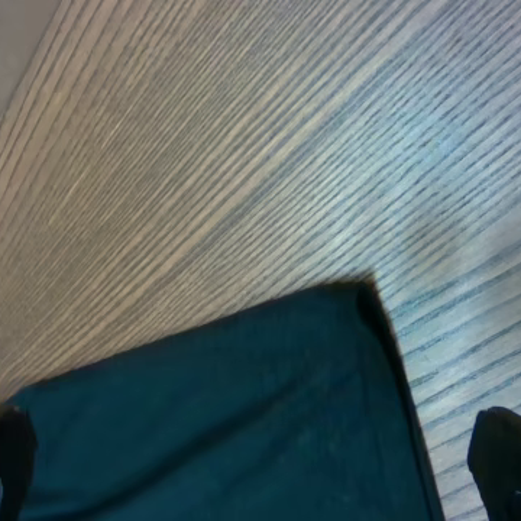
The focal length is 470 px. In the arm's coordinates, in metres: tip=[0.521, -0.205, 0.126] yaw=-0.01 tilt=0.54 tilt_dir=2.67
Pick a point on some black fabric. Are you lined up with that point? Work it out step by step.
Black fabric: pixel (238, 421)
Spot straight below the gripper: (395, 287)
Offset right in the image ≈ -0.082 m
Offset up in the image ≈ -0.090 m
Image right, in the arm's axes = (cos(yaw), sin(yaw)) = (cos(-0.01), sin(-0.01)) = (1.000, -0.010)
Image up, in the arm's axes = (-sin(yaw), cos(yaw)) = (0.010, 1.000)
Move = offset right * image right + offset up * image up = -0.082 * (1.000, -0.010) + (-0.090) * (0.010, 1.000) = (-0.083, -0.089) m
Goal = tip + move = (0.521, -0.205) + (-0.083, -0.089) = (0.438, -0.294) m
Length of the move = sqrt((-0.083)^2 + (-0.089)^2) = 0.122 m
Lined up (within 0.02 m)? 0.122 >= 0.02, so no
